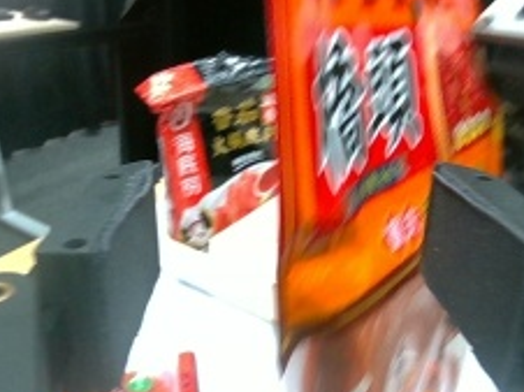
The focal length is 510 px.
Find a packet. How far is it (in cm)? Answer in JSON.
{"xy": [209, 96], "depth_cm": 43.7}
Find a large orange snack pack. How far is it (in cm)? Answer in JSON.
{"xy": [390, 112], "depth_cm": 14.0}
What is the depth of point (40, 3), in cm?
223.1
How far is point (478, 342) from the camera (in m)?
0.089
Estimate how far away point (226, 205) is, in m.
0.488
